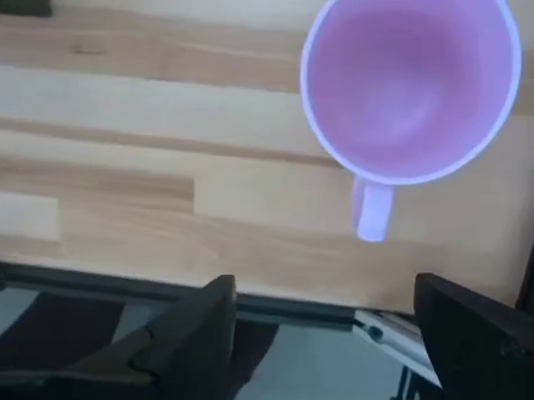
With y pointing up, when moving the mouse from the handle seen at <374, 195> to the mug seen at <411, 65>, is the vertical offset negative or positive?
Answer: positive
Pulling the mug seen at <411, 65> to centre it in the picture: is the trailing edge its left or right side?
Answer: right
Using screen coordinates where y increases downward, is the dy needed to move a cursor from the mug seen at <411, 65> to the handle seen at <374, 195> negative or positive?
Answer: positive
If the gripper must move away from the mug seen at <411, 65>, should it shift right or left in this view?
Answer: left
